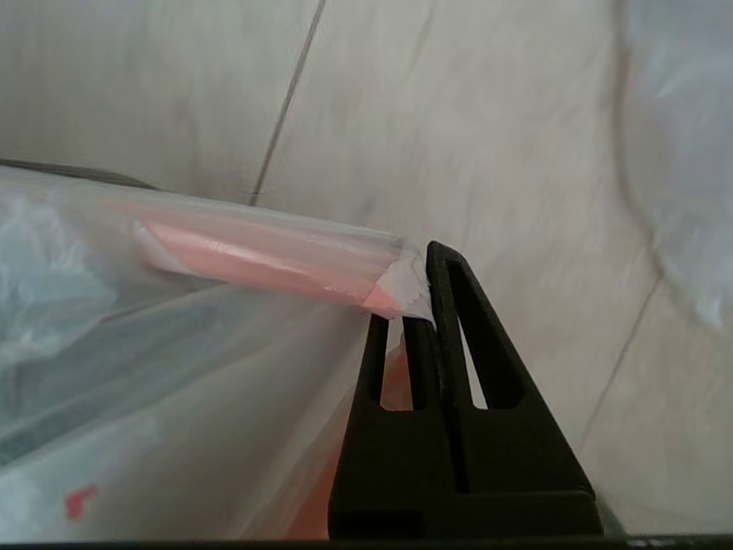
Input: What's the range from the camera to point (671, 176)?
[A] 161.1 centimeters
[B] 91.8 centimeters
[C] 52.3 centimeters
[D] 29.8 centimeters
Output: D
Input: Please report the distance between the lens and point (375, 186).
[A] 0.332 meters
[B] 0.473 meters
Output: A
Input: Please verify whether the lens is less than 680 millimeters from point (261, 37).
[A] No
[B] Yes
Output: B
